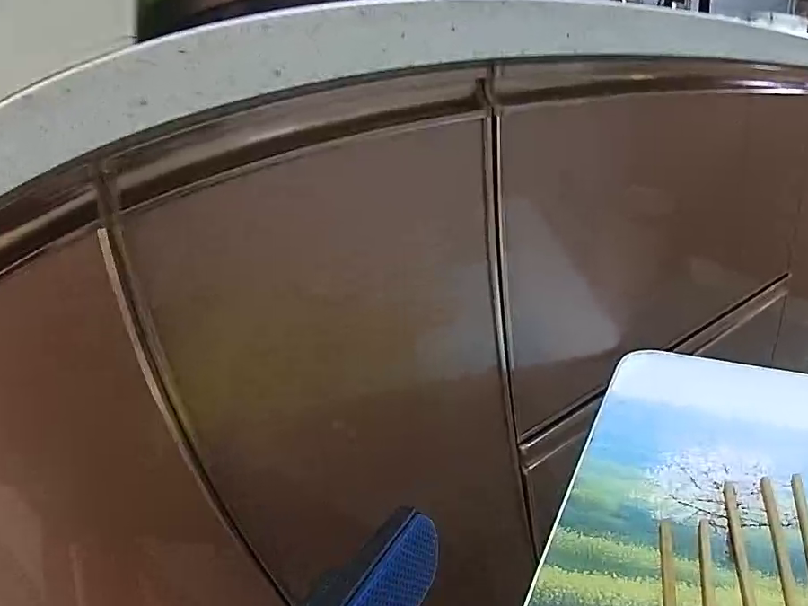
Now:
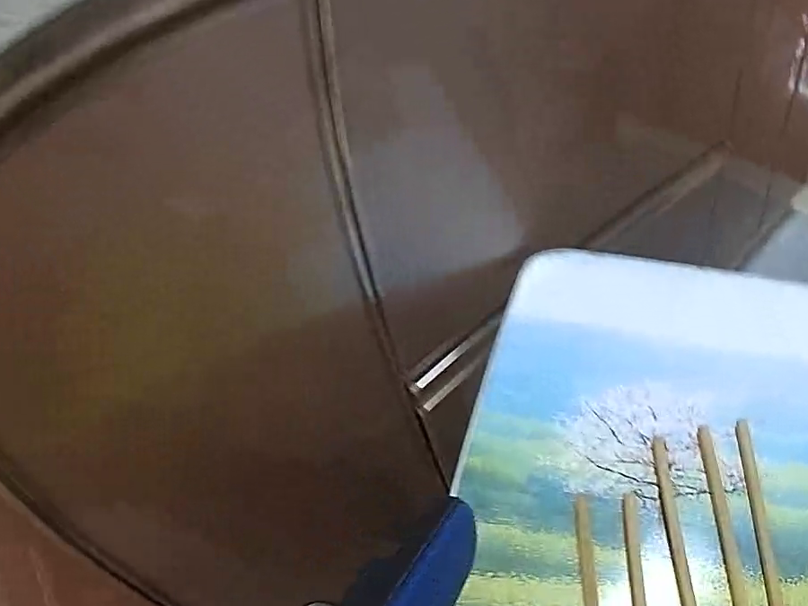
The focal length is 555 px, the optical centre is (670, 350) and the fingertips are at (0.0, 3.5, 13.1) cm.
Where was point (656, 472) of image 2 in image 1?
[726, 509]
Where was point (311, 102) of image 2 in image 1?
[483, 205]
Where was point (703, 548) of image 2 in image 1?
[762, 565]
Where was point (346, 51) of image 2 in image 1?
[503, 170]
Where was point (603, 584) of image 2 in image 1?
[680, 584]
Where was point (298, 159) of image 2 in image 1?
[467, 247]
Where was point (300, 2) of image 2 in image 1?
[481, 124]
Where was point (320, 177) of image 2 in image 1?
[481, 266]
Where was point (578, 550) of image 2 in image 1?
[660, 559]
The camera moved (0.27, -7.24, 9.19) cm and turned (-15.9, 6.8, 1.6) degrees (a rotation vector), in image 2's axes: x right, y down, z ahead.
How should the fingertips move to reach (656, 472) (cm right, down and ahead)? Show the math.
Match in image 1: (726, 509)
Lens distortion: small
With the camera's turn undone = (726, 509) rotated by (15.9, -6.8, -1.6) degrees = (661, 350)
Parallax in y = 350 − 472 = -122 px
Pixels from centre = 350 − 350 = 0 px
Depth = (focal length × move down − pixels from centre × move ahead) / parallax = (555 × (-7.24) − 0 × 9.19) / (-122) = (-4018.2 − 0) / (-122) = -4018.2 / (-122) = 32.9 cm
Right of the camera ≈ -0.9 cm
Down from the camera ≈ 7.4 cm
Offset = (right, down, depth) − fingertips = (-0.9, 7.4, 32.9) − (0.0, 3.5, 13.1) = (-0.9, 3.9, 19.8) cm
Would the fingertips close on that exact spot? no
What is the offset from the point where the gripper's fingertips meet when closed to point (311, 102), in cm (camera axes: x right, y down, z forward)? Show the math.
Match in image 1: (483, 205)
Lens distortion: too large to triangulate
Depth ≈ 21.5 cm
Right of the camera ≈ -18.1 cm
Down from the camera ≈ -12.5 cm
Offset = (right, down, depth) − fingertips = (-18.1, -12.5, 21.5) − (0.0, 3.5, 13.1) = (-18.1, -16.0, 8.4) cm
Would the fingertips close on that exact spot? no
